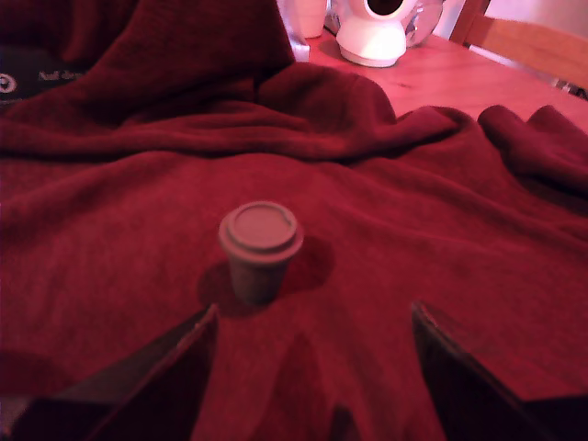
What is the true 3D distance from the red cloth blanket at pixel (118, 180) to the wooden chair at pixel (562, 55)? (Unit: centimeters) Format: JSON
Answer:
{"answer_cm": 61.4}
